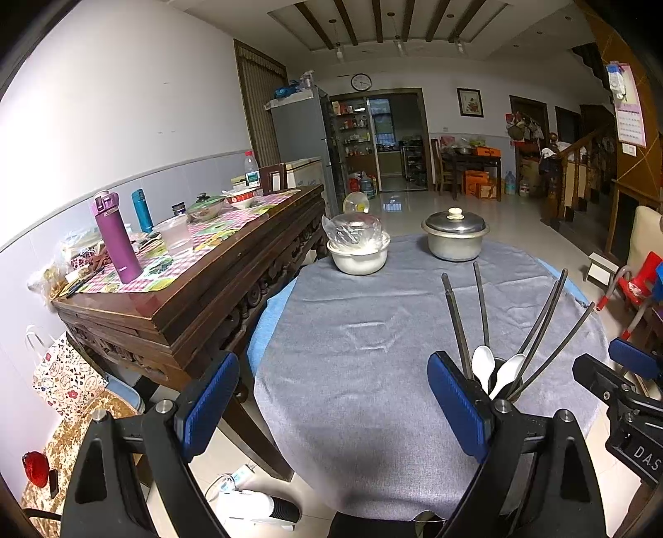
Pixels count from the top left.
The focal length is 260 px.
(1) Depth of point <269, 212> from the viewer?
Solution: The depth is 701 mm.
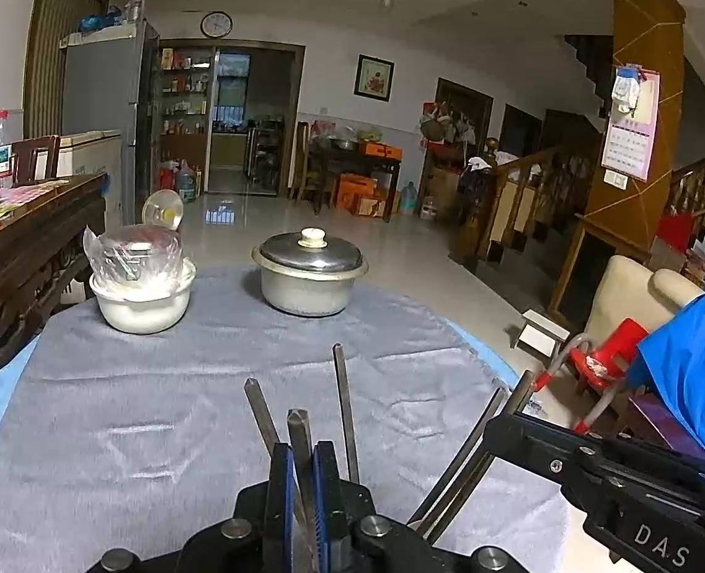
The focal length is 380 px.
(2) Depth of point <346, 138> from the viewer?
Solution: The depth is 4375 mm.
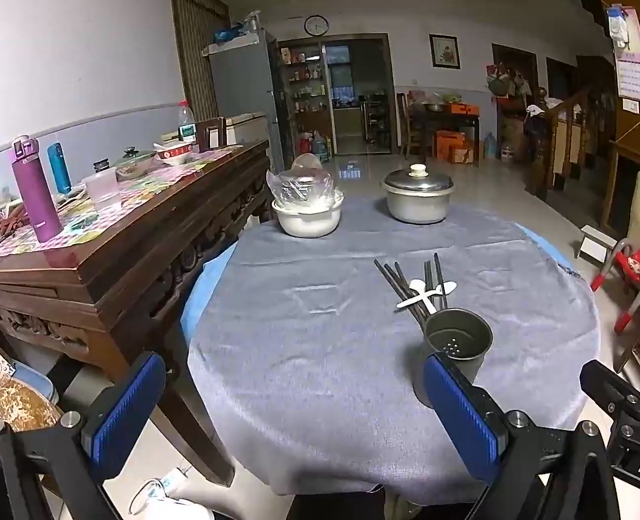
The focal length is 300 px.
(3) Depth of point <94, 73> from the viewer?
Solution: The depth is 1127 mm.
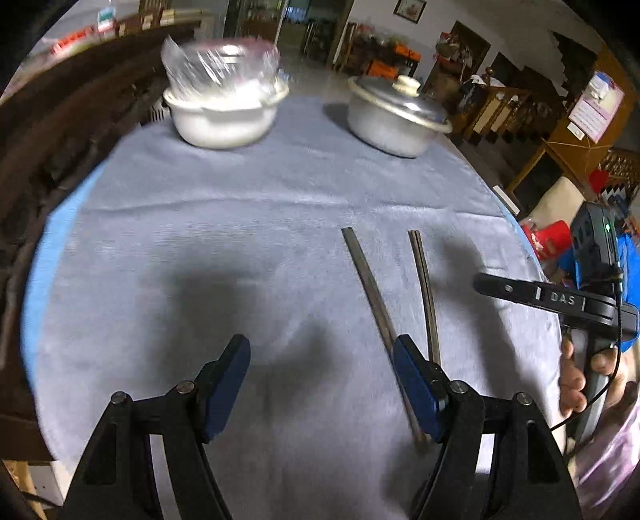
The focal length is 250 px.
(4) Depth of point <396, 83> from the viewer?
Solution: The depth is 336 mm.
